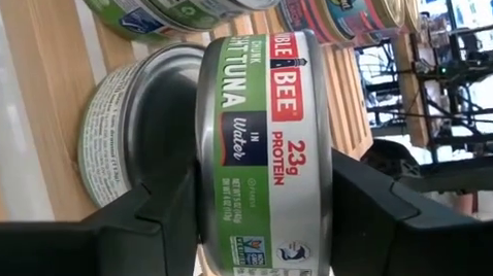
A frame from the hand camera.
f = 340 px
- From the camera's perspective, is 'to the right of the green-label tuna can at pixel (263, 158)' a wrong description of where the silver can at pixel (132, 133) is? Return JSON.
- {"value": "yes"}
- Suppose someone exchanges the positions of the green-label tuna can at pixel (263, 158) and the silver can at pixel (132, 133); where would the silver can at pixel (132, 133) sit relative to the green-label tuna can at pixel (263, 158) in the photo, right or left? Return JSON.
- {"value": "right"}
